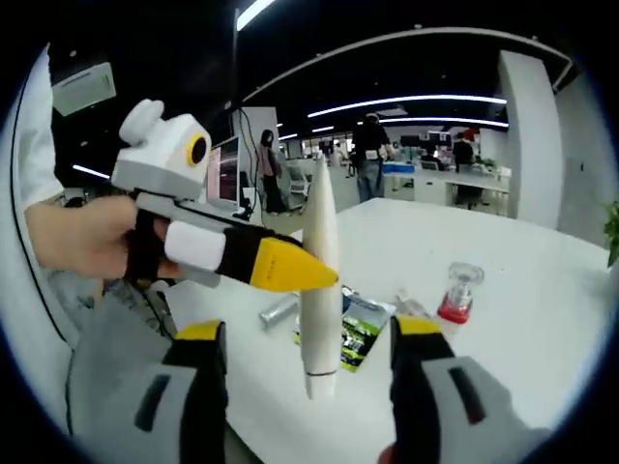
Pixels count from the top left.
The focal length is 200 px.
1. Need depth of the spot at (413, 125) from the camera.
(a) 2.5m (b) 4.5m
(b)
2. depth of the silver tube at (278, 310)
(a) 0.6m (b) 0.3m
(b)
3. how far away is the spot at (371, 102) from the camera in this shot
(a) 8.7m (b) 4.1m
(b)
4. So how far is the silver tube at (278, 310) from the spot at (232, 92)?
(a) 0.5m (b) 0.3m
(a)
5. Tell me: the spot at (232, 92) or the spot at (309, 145), which is nearer the camera?
(a) the spot at (232, 92) (b) the spot at (309, 145)
(a)
